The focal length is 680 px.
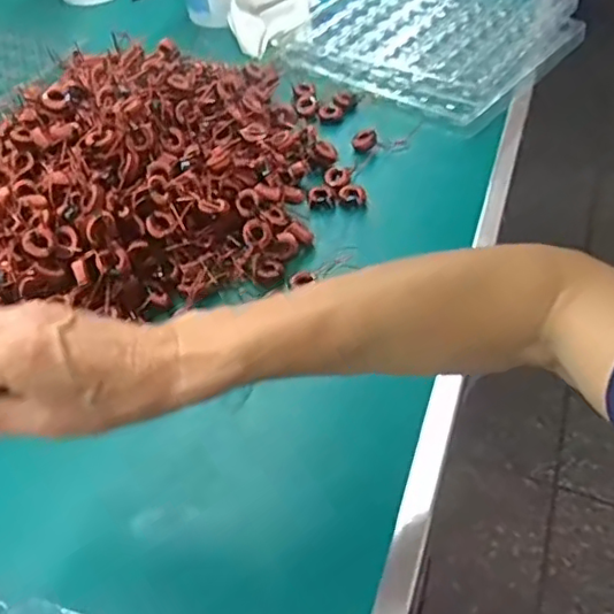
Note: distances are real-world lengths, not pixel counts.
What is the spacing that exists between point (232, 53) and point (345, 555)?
2.205 feet

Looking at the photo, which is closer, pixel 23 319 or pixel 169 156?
pixel 23 319

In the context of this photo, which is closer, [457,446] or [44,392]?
[44,392]

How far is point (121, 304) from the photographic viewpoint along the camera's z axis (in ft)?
1.814

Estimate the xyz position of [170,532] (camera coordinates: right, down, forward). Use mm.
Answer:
(-94, 155, 467)

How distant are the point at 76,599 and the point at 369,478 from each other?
209mm

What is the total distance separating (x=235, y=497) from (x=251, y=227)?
232mm

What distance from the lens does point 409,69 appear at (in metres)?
0.806

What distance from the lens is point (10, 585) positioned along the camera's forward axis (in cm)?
42.5

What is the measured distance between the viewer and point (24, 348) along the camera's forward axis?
32.1cm

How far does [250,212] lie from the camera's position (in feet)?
2.001

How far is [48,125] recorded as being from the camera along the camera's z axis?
59.4 cm

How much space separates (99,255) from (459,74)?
0.486 m

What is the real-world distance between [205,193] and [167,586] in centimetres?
32.7

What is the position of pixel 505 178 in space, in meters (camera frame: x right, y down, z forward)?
(0.191, -0.125, 0.668)

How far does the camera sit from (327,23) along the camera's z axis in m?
0.898

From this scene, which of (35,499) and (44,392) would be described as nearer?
(44,392)

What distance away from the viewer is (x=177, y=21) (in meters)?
1.049

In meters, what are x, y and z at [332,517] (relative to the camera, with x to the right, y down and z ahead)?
(0.017, 0.144, 0.474)

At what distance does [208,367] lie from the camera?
352mm

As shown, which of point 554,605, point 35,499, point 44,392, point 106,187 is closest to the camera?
point 44,392

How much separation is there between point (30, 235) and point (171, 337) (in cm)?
22.0

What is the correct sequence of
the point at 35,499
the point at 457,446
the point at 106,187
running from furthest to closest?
the point at 457,446 > the point at 106,187 > the point at 35,499
